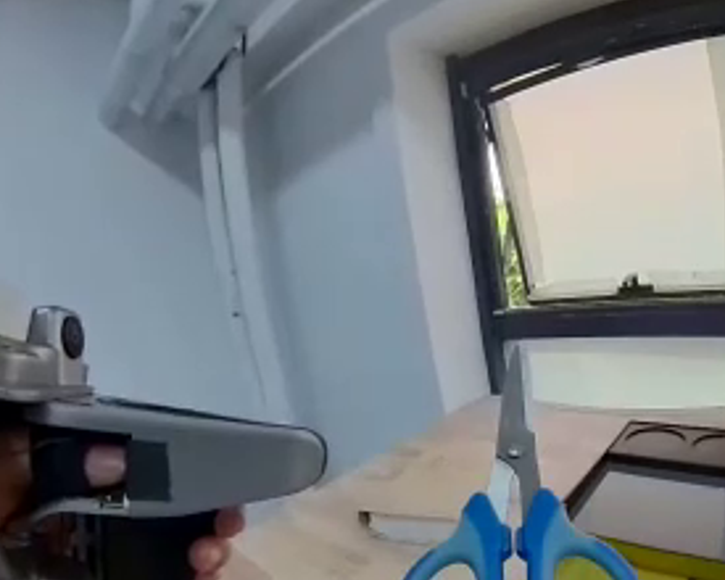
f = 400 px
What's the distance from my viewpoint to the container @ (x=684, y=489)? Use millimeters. I'd say 286 millimeters.
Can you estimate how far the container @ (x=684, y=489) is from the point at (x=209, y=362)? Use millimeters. Around 1660 millimeters.
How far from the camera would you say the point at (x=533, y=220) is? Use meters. Approximately 1.343 meters.
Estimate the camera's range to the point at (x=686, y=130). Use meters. Roughly 0.910 meters from the viewpoint.
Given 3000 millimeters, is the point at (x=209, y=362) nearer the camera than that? Yep
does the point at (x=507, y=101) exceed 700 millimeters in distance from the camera Yep
